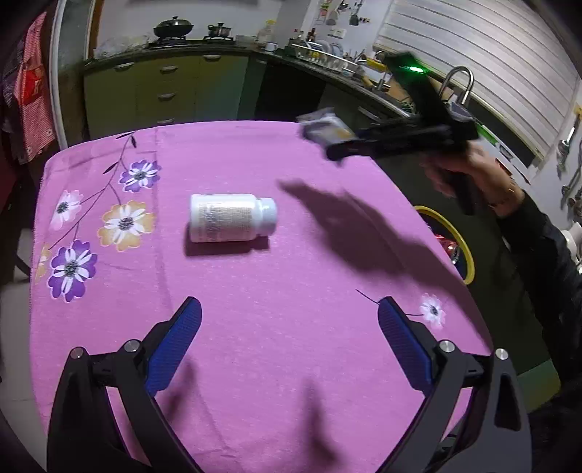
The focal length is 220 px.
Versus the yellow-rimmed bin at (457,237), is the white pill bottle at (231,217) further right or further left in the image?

Left.

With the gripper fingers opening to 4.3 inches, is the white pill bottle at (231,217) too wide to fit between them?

No.

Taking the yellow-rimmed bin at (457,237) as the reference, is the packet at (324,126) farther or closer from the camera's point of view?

Closer.

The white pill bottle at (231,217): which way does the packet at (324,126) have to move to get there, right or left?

Left.

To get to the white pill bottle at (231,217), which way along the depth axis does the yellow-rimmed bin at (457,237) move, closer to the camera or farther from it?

Closer.

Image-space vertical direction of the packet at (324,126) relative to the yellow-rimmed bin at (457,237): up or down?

Up.

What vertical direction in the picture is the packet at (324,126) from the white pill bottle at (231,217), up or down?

Up.

